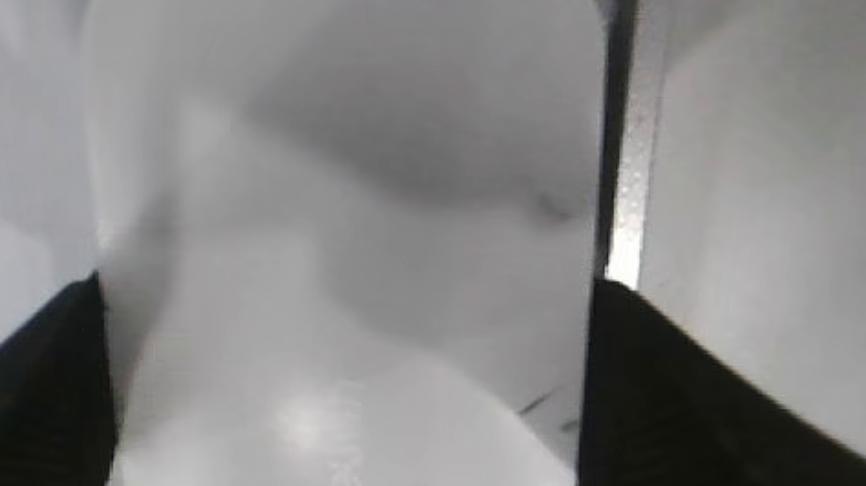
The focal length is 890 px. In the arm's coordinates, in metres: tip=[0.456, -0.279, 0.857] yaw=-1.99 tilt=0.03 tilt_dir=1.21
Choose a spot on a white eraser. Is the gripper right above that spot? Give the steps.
White eraser: pixel (348, 205)
Spot straight below the gripper: (342, 338)
Error right in the picture ≈ 0.001 m
Error up in the picture ≈ 0.025 m
Picture right, in the arm's axes = (cos(yaw), sin(yaw)) = (cos(-1.99), sin(-1.99)) = (-0.407, -0.913)
Picture up, in the arm's axes = (-sin(yaw), cos(yaw)) = (0.913, -0.407)
Move = error right × picture right + error up × picture up = 0.001 × (-0.407, -0.913) + 0.025 × (0.913, -0.407) = (0.022, -0.011) m
Target = tip + move = (0.456, -0.279) + (0.022, -0.011) = (0.478, -0.290) m
Length of the move = √(0.022² + (-0.011)²) = 0.025 m
Lined up (within 0.02 m)? 0.025 ≥ 0.02, so no
